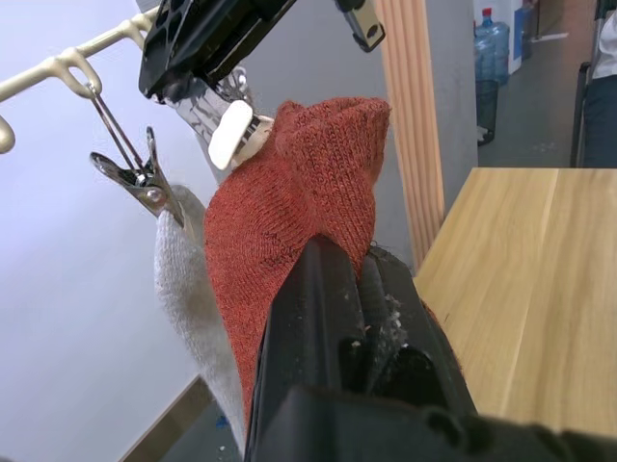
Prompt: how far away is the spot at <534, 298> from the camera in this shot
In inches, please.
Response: 11.5 inches

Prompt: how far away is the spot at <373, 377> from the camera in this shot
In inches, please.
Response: 2.4 inches

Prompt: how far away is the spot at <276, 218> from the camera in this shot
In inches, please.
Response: 4.5 inches

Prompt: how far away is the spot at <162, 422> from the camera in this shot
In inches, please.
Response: 36.2 inches

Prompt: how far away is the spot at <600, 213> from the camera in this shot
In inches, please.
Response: 12.6 inches

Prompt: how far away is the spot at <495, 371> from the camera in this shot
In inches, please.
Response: 10.5 inches

